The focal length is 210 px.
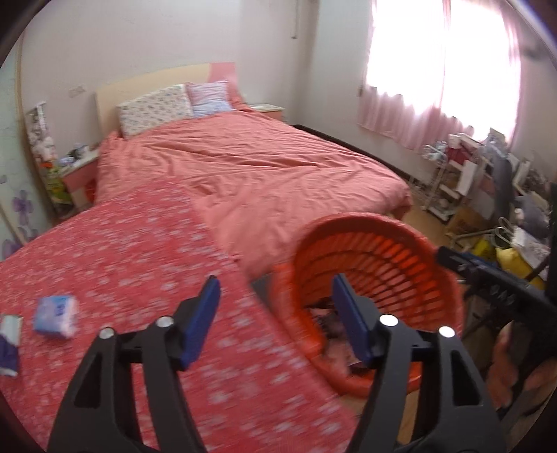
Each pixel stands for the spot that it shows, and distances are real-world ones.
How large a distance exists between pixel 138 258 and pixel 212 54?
2329 millimetres

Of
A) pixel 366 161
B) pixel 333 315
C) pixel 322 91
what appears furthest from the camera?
pixel 322 91

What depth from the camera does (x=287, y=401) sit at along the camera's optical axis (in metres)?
0.131

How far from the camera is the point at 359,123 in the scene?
2.130m

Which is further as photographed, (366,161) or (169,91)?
(169,91)

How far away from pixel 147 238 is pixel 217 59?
7.573 ft

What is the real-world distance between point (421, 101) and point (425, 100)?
49 millimetres

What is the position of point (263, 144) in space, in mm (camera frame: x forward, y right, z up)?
(1182, -82, 488)

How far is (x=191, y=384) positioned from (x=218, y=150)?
1176 mm

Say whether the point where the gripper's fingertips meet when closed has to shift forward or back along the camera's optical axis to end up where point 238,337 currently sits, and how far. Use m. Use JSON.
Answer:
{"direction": "forward", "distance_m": 0.042}

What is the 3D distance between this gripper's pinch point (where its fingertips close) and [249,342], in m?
0.081

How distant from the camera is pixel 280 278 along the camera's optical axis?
234mm

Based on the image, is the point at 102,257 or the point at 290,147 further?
the point at 290,147

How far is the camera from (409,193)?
3.318 ft

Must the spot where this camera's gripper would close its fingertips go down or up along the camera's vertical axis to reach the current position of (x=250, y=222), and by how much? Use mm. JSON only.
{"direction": "up", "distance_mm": 52}

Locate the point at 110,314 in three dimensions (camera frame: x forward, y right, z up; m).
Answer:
(0.167, -0.181, -0.094)

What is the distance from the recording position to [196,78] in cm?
160.2

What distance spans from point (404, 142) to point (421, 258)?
2037mm

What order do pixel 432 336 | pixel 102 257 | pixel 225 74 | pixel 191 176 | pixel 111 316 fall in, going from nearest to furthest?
pixel 432 336
pixel 111 316
pixel 102 257
pixel 191 176
pixel 225 74

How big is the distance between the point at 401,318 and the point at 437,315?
99 mm

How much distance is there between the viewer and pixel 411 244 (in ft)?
0.991

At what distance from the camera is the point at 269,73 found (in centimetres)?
211.8

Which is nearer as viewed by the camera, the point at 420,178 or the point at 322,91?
the point at 420,178

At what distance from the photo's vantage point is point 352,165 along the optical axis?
1.016m

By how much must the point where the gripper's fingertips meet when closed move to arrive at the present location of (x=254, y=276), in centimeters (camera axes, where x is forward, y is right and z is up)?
(41.1, -5.7, -8.9)

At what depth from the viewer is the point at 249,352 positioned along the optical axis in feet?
0.535

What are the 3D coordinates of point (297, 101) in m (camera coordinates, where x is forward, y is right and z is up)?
(2.645, 0.293, 1.788)
